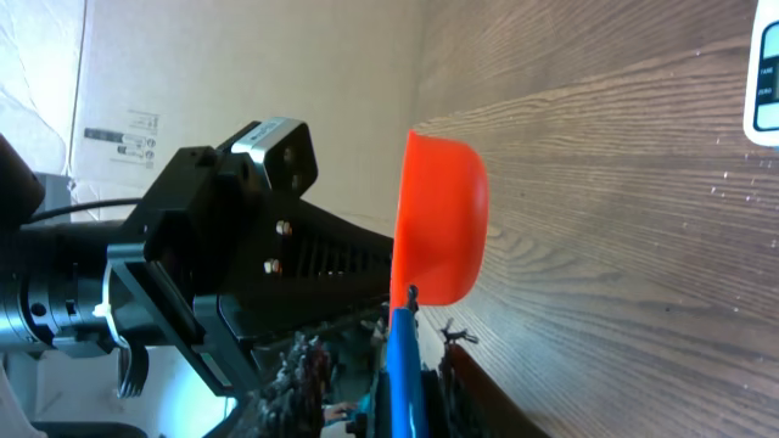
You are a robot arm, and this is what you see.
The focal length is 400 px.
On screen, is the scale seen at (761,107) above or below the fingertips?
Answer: above
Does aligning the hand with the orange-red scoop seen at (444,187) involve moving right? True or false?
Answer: true
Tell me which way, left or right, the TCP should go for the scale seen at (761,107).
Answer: right
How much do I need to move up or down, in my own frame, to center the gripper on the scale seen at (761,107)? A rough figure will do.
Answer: up 0.04 m
